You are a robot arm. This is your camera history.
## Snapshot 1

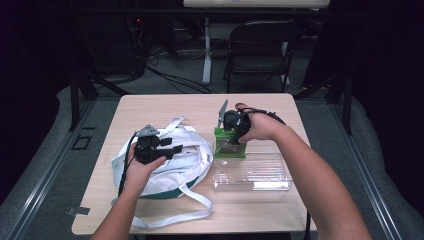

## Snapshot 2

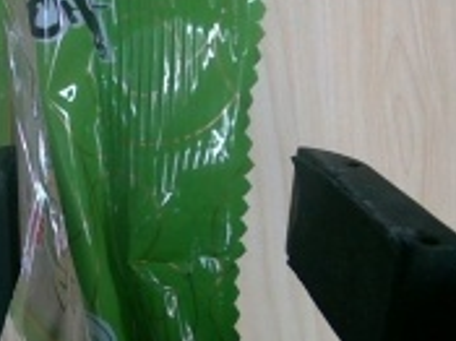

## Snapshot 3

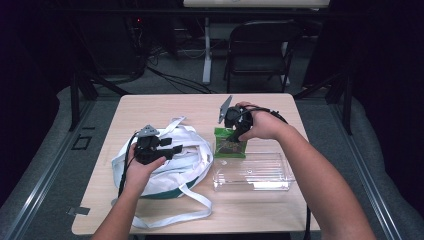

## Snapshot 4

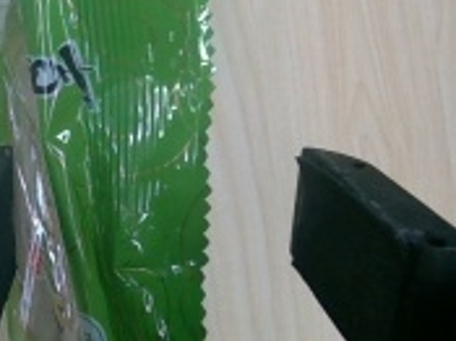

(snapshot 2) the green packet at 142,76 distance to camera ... 62 millimetres
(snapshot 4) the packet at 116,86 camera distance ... 95 millimetres
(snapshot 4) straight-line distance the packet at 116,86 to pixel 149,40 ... 10 millimetres
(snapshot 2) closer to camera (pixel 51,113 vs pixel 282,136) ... Pixel 51,113
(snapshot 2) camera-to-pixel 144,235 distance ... 64 millimetres
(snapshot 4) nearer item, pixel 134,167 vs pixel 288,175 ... Pixel 134,167
